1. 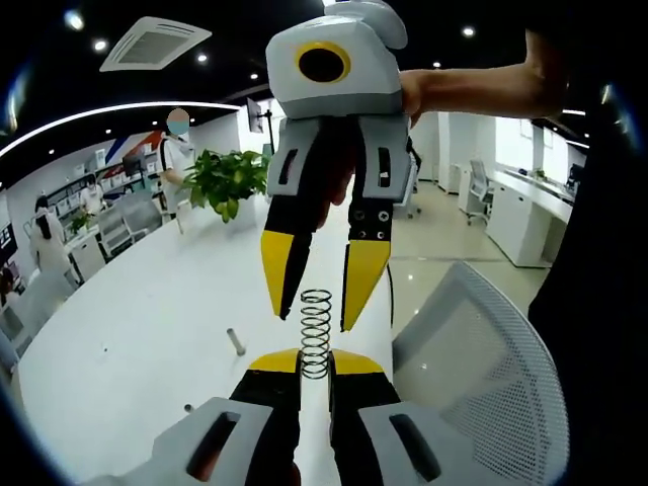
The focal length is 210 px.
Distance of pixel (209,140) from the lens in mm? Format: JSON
{"estimate_mm": 5255}
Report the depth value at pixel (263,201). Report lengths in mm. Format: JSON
{"estimate_mm": 1147}
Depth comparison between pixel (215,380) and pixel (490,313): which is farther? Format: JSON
{"estimate": "pixel (215,380)"}
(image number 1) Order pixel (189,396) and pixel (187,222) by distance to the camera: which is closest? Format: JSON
{"estimate": "pixel (189,396)"}
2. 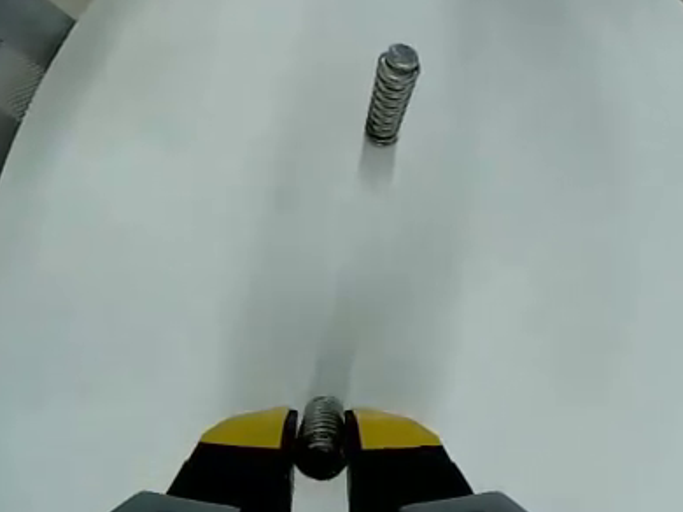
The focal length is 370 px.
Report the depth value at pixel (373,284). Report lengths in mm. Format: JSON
{"estimate_mm": 157}
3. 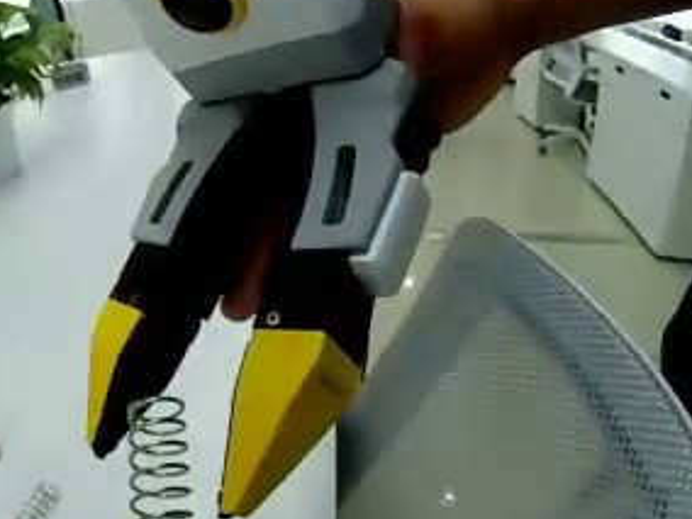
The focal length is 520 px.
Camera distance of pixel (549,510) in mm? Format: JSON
{"estimate_mm": 210}
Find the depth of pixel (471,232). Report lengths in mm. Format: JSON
{"estimate_mm": 286}
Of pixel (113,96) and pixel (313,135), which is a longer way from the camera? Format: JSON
{"estimate": "pixel (113,96)"}
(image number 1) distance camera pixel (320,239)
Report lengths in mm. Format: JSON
{"estimate_mm": 664}
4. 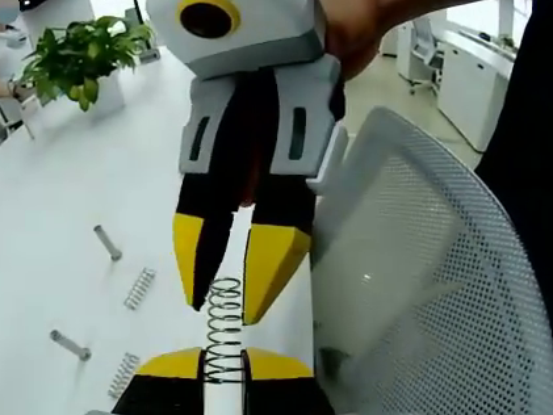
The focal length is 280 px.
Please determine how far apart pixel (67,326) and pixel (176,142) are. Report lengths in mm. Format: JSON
{"estimate_mm": 389}
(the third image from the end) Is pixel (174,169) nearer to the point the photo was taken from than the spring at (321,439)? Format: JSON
{"estimate": false}
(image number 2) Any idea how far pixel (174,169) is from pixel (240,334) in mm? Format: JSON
{"estimate_mm": 86}
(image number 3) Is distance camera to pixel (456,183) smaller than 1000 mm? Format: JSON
{"estimate": false}
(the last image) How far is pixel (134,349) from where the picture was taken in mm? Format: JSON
{"estimate_mm": 226}
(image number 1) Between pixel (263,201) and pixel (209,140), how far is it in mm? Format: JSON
{"estimate_mm": 5991}
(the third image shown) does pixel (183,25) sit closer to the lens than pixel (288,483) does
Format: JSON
{"estimate": true}
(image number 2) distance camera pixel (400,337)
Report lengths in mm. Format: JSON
{"estimate_mm": 154}
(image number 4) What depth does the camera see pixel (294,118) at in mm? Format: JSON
{"estimate_mm": 125}
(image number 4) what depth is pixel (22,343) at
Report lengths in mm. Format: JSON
{"estimate_mm": 206}
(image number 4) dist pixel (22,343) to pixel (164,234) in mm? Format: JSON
{"estimate_mm": 252}
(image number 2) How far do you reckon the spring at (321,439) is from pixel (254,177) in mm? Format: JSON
{"estimate_mm": 116}
